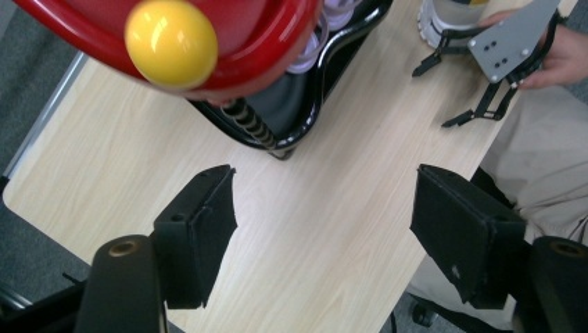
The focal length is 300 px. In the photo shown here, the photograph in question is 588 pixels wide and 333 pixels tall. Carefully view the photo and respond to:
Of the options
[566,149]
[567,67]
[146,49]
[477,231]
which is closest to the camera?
[477,231]

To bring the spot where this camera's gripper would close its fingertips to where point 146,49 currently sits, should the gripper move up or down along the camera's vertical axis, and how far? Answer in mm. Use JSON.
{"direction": "up", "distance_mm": 46}

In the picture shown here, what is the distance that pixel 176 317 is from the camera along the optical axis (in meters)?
0.440

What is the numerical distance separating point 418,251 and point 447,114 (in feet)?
0.664

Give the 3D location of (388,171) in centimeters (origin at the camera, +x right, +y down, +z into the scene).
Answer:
(13.7, 0.7, 43.6)

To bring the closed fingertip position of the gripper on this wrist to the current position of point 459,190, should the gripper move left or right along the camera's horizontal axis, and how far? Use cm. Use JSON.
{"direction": "right", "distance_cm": 3.5}

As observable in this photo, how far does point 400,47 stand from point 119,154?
0.453 meters

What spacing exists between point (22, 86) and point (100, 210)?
114.7 cm

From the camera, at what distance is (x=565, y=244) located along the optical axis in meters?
0.063

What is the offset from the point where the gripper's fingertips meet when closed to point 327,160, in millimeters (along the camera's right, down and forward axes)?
(40, -17, 329)

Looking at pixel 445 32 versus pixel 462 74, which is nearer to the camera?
pixel 445 32

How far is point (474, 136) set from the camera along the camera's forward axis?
43.0 centimetres

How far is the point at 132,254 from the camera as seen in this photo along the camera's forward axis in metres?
0.065

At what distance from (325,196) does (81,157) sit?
0.380 m

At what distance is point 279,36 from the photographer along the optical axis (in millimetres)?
132

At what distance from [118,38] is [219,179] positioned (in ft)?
0.264

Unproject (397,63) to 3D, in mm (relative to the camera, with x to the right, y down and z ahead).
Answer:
(152, -153, 444)

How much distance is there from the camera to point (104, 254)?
6.5 cm

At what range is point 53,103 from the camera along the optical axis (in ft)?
3.619

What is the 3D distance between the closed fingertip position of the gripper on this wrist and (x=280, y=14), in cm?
7.6

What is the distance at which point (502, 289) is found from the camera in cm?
6.9

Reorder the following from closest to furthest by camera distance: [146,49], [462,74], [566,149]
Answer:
[146,49], [462,74], [566,149]

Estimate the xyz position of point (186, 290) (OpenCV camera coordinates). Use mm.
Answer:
(-26, 30, 74)

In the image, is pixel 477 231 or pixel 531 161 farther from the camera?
pixel 531 161

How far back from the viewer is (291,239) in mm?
439

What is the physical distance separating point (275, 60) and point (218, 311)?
41.1 centimetres

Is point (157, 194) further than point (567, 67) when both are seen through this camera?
Yes
